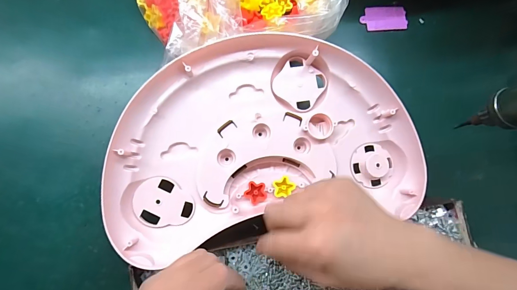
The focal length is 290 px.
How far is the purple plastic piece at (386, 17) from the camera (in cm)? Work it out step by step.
Edge pixels: (359, 21), (407, 19)
Real size ≈ 6.8 cm
Size in pixels = sqrt((407 - 359)^2 + (21 - 19)^2) = 48 px
Depth = focal length * real size / size in pixels = 290 * 6.8 / 48 = 41.1 cm
